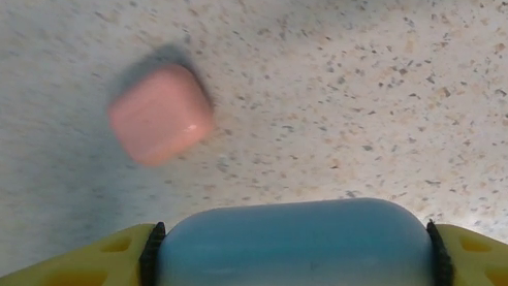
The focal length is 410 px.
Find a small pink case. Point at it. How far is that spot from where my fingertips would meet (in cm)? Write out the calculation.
Where the fingertips would meet: pixel (296, 250), depth ≈ 9.3 cm
Small pink case: pixel (161, 117), depth ≈ 20.7 cm
Forward = object depth - fingertip depth = 20.7 - 9.3 = 11.4 cm
Right of the fingertips ≈ -6.8 cm
Down from the fingertips ≈ -2.6 cm
Total distance = sqrt(forward^2 + right^2 + down^2) = sqrt(11.4^2 + (-6.8)^2 + (-2.6)^2) = 13.5 cm
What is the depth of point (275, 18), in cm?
19.8
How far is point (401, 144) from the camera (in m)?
0.191
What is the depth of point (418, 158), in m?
0.189
